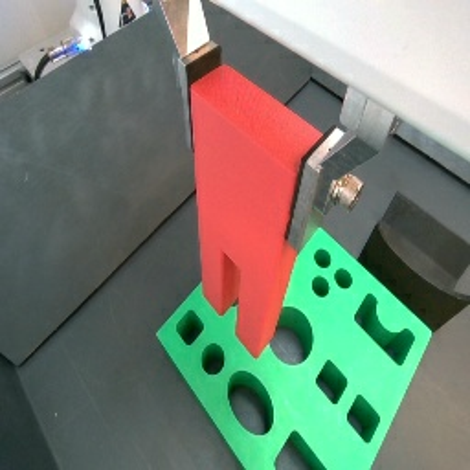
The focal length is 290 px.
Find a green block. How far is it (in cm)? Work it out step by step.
Position in the image: (362, 349)
Edges: (214, 423), (398, 301)
Size in the image = √((398 − 214)² + (423 − 301)²) = 221 px
Physical size ≈ 24.0 cm
Depth = focal length × physical size ÷ size in the image = 290 × 24.0 ÷ 221 = 31.5 cm
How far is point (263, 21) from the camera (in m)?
0.09
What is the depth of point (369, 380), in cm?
30.6
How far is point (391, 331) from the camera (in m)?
0.33
